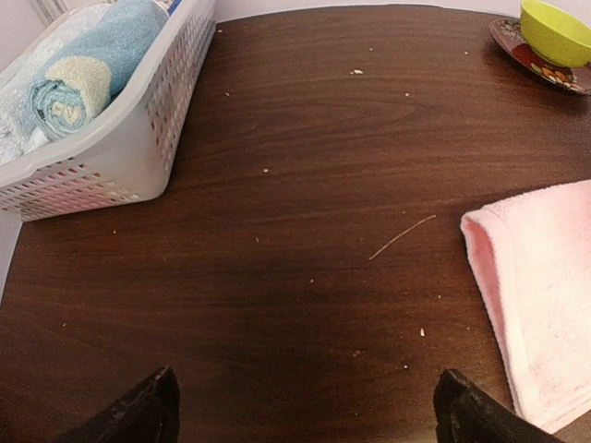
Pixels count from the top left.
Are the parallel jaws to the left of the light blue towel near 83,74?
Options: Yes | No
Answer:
No
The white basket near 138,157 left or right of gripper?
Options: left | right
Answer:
left
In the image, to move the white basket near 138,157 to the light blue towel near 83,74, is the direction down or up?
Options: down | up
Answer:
up
